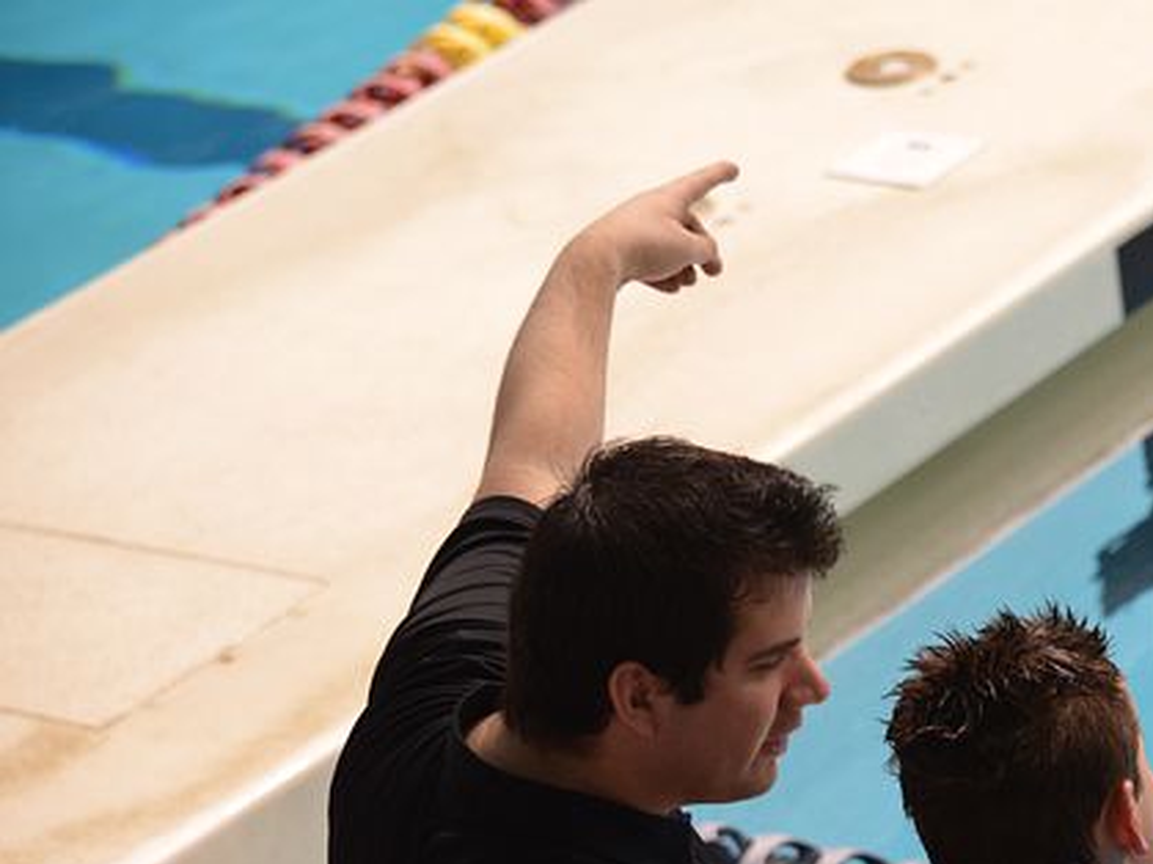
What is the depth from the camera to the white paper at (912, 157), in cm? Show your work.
Edges: (838, 160), (966, 159)
Physical span parallel to the image plane ≈ 19.4 cm
Apparent span = √((966 - 838)² + (160 - 159)²) = 128 px
Focal length ≈ 5950 px
Distance from the camera = focal length · physical span / apparent span = 5950 · 19.4 / 128 = 901.8 cm
